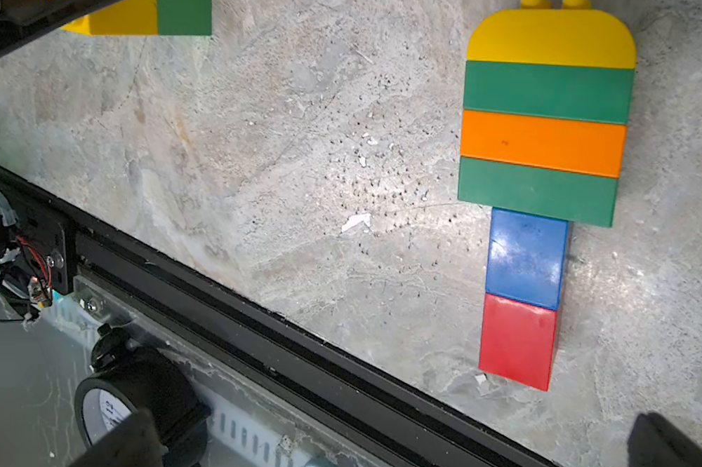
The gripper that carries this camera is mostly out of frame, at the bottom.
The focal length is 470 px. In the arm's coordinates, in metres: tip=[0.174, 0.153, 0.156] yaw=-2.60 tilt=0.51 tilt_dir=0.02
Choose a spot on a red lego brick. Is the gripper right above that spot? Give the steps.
Red lego brick: pixel (512, 355)
Spot straight below the gripper: (516, 240)
Offset right in the picture: about 0.001 m
Offset up in the picture: about -0.052 m
Picture right, in the arm's axes = (cos(yaw), sin(yaw)) = (cos(-2.60), sin(-2.60)) = (-0.857, -0.516)
Picture up, in the arm's axes = (-sin(yaw), cos(yaw)) = (0.516, -0.857)
Move = offset right * picture right + offset up * picture up = 0.001 * (-0.857, -0.516) + (-0.052) * (0.516, -0.857) = (-0.028, 0.044) m
Goal = tip + move = (0.174, 0.153) + (-0.028, 0.044) = (0.146, 0.197) m
Distance to move = sqrt((-0.028)^2 + 0.044^2) = 0.052 m
Lined up (within 0.02 m)? 0.052 >= 0.02, so no
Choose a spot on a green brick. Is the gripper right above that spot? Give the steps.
Green brick: pixel (554, 194)
Spot straight below the gripper: (516, 240)
Offset right in the picture: about 0.014 m
Offset up in the picture: about 0.021 m
Picture right, in the arm's axes = (cos(yaw), sin(yaw)) = (cos(-2.60), sin(-2.60)) = (-0.857, -0.516)
Picture up, in the arm's axes = (-sin(yaw), cos(yaw)) = (0.516, -0.857)
Move = offset right * picture right + offset up * picture up = 0.014 * (-0.857, -0.516) + 0.021 * (0.516, -0.857) = (-0.001, -0.025) m
Goal = tip + move = (0.174, 0.153) + (-0.001, -0.025) = (0.173, 0.128) m
Distance to move = sqrt((-0.001)^2 + (-0.025)^2) = 0.025 m
Lined up (within 0.02 m)? 0.025 >= 0.02, so no
